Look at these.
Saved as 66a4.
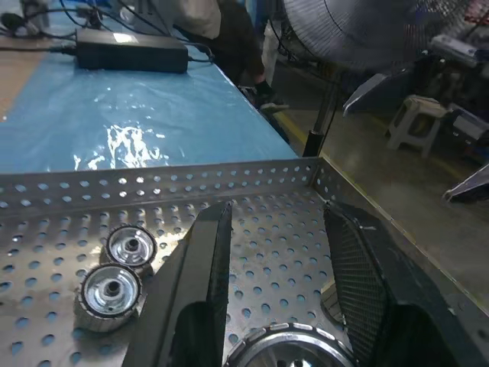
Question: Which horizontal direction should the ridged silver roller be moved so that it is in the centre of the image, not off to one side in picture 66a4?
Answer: right

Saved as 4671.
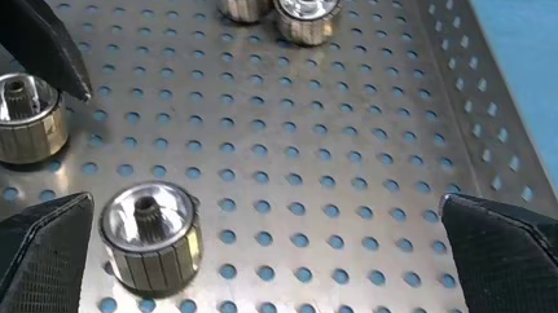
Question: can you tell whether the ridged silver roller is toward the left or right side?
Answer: left

